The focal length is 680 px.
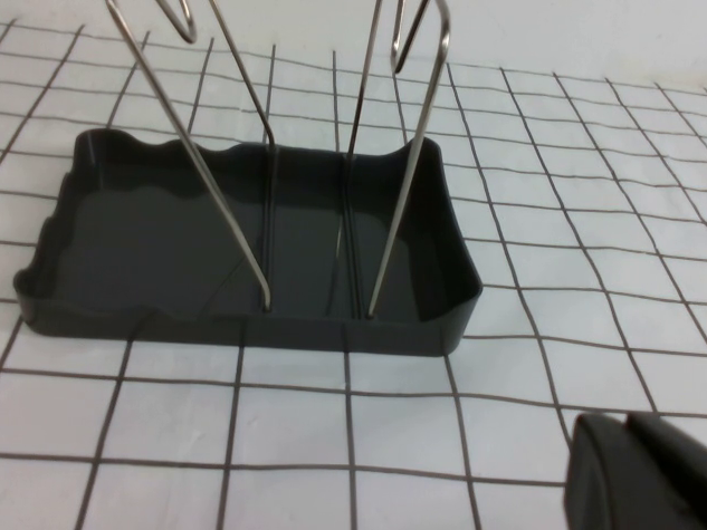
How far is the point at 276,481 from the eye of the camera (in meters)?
0.269

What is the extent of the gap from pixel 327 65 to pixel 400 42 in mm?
70

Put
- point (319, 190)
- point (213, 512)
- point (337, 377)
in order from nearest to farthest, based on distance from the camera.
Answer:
point (213, 512), point (337, 377), point (319, 190)

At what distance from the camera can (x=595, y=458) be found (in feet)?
0.329

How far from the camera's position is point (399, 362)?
32.5 centimetres

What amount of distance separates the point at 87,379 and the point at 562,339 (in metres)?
0.234

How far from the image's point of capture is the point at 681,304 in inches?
15.77

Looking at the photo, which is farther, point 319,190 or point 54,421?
point 319,190

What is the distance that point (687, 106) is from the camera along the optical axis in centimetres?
59.9

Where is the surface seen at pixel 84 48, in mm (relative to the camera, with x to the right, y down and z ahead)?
(-196, -158, 500)

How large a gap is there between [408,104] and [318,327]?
0.259 meters

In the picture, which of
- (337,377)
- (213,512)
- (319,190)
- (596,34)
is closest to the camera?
(213,512)

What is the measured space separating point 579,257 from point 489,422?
0.150 meters

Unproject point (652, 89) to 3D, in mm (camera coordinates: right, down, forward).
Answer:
(265, -155, 610)

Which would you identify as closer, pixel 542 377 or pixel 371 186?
pixel 542 377

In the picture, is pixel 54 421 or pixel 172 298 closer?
pixel 54 421

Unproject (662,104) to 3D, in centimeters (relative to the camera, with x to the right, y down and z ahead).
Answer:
(26.6, -13.8, 59.3)

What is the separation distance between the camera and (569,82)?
1.943 ft

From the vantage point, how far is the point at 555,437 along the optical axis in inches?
12.26

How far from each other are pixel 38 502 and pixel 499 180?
0.335 metres

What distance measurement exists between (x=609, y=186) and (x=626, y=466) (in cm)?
42.0

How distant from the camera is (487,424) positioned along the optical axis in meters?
0.309

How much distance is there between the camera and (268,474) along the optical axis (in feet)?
0.886
